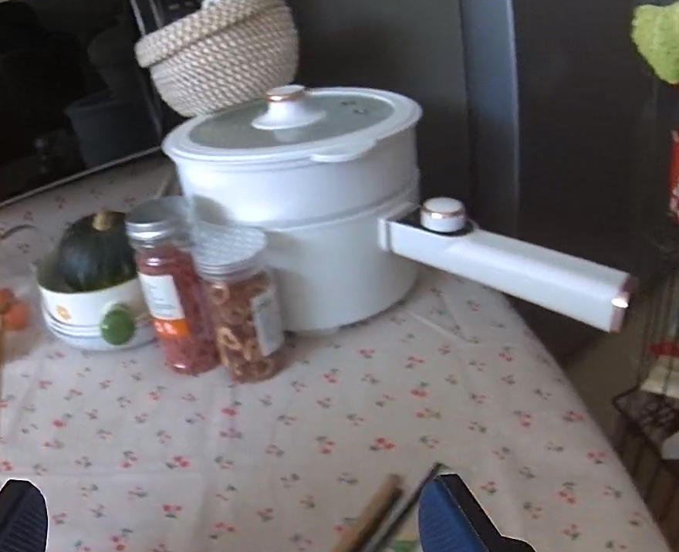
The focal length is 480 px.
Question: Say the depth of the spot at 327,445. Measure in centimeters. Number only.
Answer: 40.6

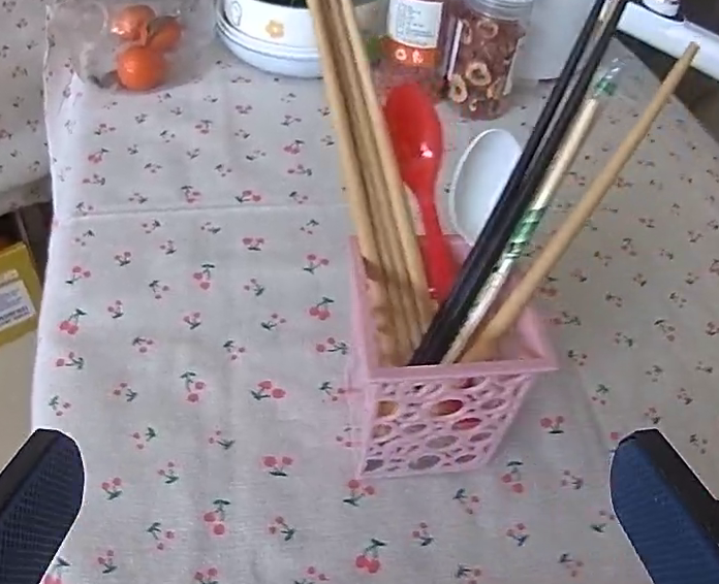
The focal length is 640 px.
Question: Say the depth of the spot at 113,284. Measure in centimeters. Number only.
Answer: 37.2

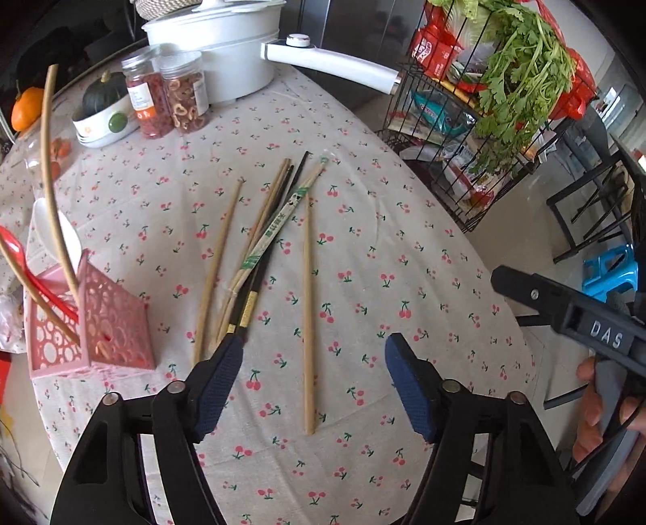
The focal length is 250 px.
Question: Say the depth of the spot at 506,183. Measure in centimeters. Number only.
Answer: 35.3

